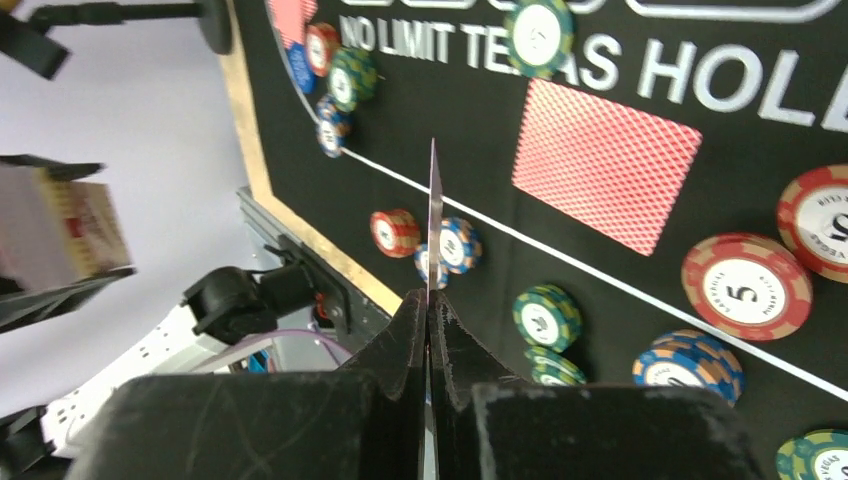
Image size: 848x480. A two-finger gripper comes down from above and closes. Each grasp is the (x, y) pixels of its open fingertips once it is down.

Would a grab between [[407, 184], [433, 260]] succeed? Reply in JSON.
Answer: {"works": false, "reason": "misses"}

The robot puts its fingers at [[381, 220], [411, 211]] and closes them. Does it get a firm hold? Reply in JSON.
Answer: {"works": true}

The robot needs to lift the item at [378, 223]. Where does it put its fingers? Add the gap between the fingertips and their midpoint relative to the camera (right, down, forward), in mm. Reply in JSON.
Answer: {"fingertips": [[387, 195], [414, 264]], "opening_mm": 64, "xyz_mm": [-26, -13, 372]}

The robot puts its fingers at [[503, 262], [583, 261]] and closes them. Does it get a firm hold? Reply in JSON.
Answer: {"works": false, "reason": "misses"}

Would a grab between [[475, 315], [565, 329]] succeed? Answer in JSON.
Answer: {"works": false, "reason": "finger_hits_object"}

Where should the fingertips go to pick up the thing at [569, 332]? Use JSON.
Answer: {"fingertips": [[508, 325], [616, 343]]}

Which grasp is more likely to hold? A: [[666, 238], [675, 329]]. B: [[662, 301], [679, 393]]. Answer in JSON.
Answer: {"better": "B", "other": "finger_hits_object"}

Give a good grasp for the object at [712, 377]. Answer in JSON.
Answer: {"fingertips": [[691, 386], [692, 315]]}

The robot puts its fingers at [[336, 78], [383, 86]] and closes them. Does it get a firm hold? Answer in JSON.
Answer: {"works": true}

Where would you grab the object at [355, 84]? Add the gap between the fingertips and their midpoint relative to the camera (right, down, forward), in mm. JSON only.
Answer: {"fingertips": [[349, 33], [365, 120]], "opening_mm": 66, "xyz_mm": [-59, -133, 345]}

